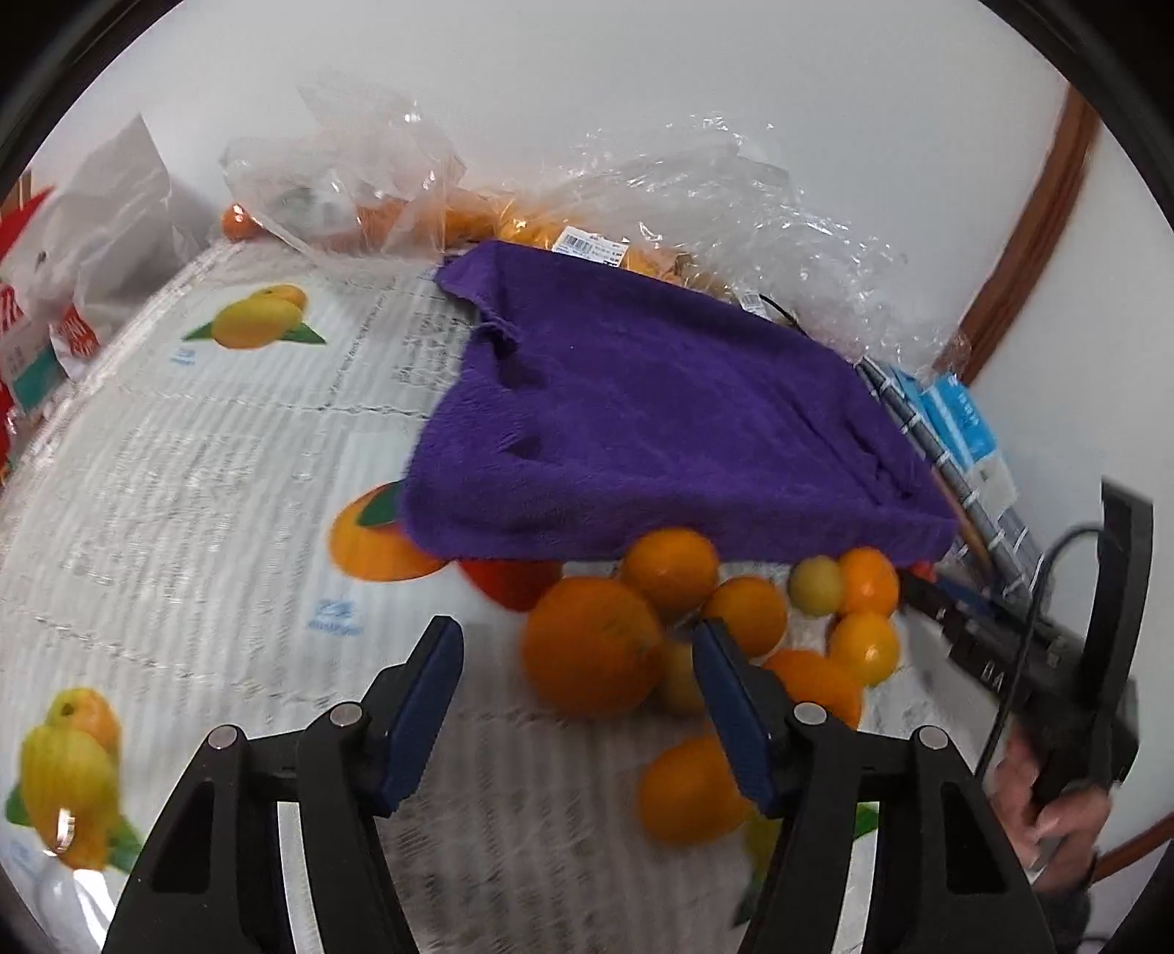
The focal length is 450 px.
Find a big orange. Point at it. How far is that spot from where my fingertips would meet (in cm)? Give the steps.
Where the fingertips would meet: pixel (579, 626), depth ≈ 13.1 cm
Big orange: pixel (591, 646), depth ≈ 11.2 cm
Forward = object depth - fingertip depth = 11.2 - 13.1 = -1.9 cm
Right of the fingertips ≈ 0.3 cm
Down from the fingertips ≈ 0.1 cm
Straight-line distance = sqrt(forward^2 + right^2 + down^2) = sqrt((-1.9)^2 + 0.3^2 + 0.1^2) = 1.9 cm
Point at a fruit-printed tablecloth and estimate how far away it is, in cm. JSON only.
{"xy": [221, 456], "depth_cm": 13.6}
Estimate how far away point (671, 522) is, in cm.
15.6
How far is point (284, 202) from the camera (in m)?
0.180
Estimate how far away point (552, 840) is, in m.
0.099
